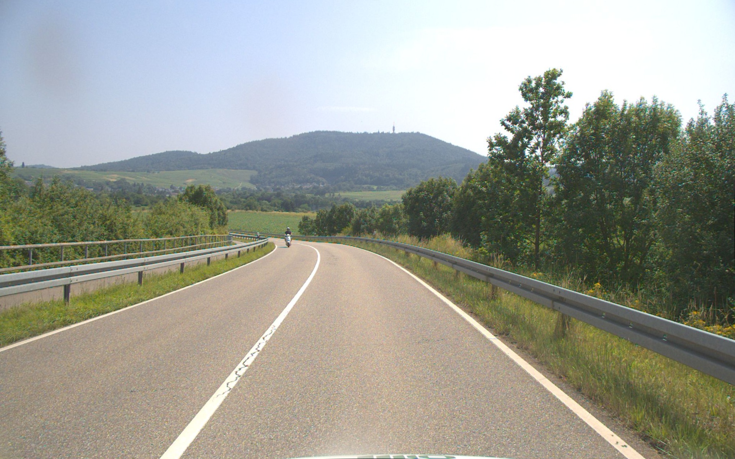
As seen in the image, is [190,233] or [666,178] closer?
[666,178]

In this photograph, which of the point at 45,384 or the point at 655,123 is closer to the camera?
the point at 45,384

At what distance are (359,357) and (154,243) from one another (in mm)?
25037

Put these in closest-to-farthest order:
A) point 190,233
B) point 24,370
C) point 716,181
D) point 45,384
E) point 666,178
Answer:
point 45,384, point 24,370, point 716,181, point 666,178, point 190,233

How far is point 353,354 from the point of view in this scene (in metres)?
7.30

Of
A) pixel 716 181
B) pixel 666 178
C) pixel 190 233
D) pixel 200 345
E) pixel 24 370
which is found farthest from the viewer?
pixel 190 233

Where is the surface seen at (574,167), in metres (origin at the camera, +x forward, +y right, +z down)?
(18.55, 6.03, -1.68)

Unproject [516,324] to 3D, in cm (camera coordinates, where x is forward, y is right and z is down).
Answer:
(877, 204, 133)

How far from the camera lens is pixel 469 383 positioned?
594cm

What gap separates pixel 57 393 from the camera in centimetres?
556

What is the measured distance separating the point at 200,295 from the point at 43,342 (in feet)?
20.1

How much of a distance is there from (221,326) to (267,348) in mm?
2026

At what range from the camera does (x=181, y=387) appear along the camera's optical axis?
576 centimetres

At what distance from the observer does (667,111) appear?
1861cm

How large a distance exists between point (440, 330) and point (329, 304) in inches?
146

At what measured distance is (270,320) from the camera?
10010 millimetres

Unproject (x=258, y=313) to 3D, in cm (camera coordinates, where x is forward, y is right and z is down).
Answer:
(1090, -203, 148)

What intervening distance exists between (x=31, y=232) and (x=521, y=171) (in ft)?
50.5

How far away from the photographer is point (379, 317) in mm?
10265

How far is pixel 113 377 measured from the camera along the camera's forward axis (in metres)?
6.11

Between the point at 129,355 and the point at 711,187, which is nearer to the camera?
the point at 129,355

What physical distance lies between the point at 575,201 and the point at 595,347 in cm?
1159

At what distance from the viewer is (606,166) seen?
18314 millimetres
